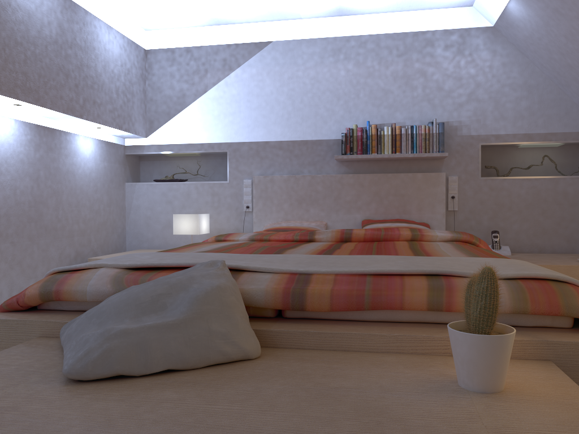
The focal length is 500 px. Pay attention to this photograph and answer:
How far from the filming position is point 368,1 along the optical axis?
13.4 feet

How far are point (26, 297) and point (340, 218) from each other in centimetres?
297

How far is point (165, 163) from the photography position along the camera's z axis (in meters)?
5.03

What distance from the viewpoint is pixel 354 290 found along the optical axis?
1493mm

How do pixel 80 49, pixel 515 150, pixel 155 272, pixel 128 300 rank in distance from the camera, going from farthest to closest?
pixel 515 150 > pixel 80 49 > pixel 155 272 > pixel 128 300

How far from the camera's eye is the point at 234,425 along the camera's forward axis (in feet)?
3.04

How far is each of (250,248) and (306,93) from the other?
237cm

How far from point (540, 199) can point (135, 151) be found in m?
3.61

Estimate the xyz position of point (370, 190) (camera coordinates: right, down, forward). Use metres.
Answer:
(0.69, -0.23, 4.27)

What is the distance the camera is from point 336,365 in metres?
1.28

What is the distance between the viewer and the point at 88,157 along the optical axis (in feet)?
13.7

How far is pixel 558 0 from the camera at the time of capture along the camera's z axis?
10.4 ft

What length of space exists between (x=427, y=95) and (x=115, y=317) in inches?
142

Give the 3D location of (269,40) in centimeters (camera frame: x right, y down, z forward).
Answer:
(-18, -159, 451)

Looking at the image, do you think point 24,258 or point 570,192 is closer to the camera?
point 24,258

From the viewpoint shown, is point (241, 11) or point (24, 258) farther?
point (241, 11)

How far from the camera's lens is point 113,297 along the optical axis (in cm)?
143

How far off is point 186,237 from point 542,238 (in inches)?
122

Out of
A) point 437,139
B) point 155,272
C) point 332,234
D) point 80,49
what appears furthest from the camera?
point 437,139

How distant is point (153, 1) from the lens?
160 inches

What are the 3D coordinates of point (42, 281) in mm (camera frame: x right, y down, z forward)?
(-841, 219, 1708)

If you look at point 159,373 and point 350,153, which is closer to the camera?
point 159,373

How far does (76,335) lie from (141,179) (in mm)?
3923
